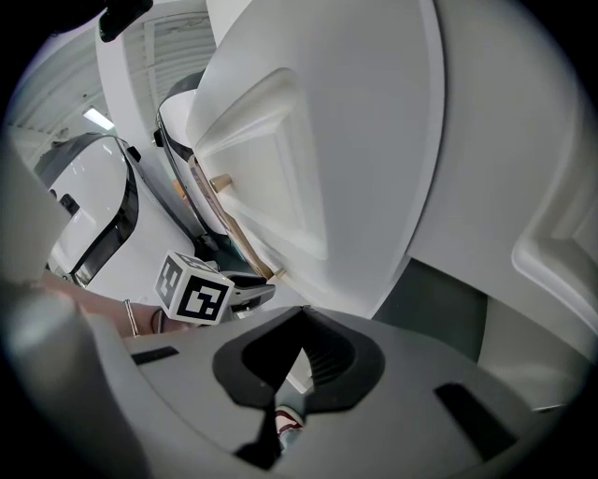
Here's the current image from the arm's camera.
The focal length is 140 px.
Depth reading at the surface at 294,226, in mm?
121
Depth reading at the surface at 206,301, in mm?
142
Depth reading at the surface at 355,293, in mm?
126
